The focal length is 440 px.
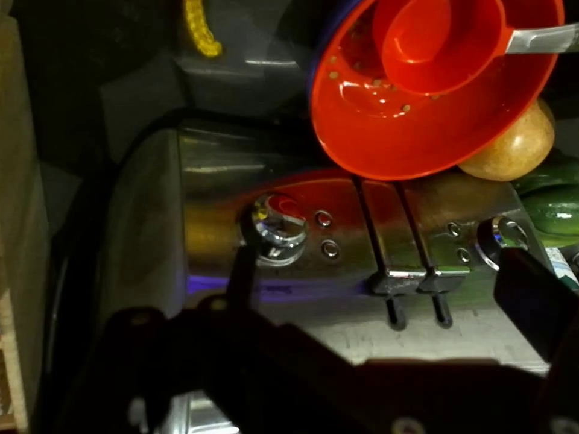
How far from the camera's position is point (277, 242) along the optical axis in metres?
0.213

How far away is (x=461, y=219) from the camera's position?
29.6cm

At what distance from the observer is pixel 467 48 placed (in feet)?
0.778

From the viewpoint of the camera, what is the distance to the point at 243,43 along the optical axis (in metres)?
0.245

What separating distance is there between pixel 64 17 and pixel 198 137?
0.276 feet

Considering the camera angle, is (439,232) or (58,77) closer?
(58,77)

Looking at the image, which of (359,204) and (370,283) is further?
(359,204)

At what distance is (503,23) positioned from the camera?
213mm

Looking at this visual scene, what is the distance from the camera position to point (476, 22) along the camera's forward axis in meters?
0.226

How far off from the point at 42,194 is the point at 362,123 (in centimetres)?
21.6

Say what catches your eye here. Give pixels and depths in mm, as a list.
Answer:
- red bowl (424, 132): 290 mm

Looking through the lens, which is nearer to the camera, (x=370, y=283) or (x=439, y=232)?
(x=370, y=283)

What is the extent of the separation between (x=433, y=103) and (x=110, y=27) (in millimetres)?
199

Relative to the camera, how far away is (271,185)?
24.4 cm

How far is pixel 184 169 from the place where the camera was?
228 millimetres

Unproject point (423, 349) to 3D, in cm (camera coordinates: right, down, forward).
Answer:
(7.1, 7.0, 23.2)

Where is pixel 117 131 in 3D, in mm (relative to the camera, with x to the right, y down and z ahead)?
(-107, -53, 279)

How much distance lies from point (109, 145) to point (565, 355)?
0.272 meters
